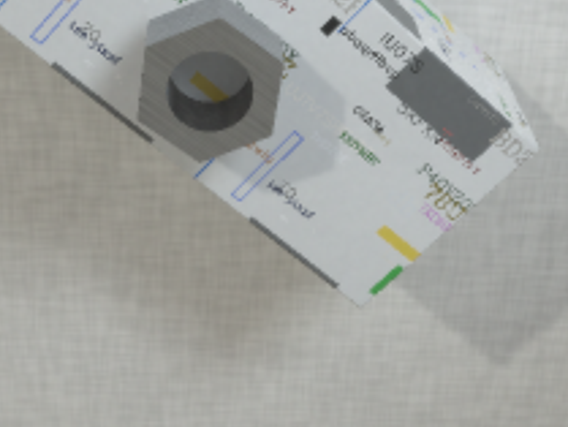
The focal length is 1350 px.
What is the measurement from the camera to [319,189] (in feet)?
1.37

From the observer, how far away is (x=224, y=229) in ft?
1.63

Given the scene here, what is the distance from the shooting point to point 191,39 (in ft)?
1.21

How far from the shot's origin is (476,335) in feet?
1.72

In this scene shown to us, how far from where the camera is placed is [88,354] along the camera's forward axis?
0.52 m

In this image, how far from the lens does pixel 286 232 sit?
0.42 metres

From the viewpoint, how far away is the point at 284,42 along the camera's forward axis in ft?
1.29

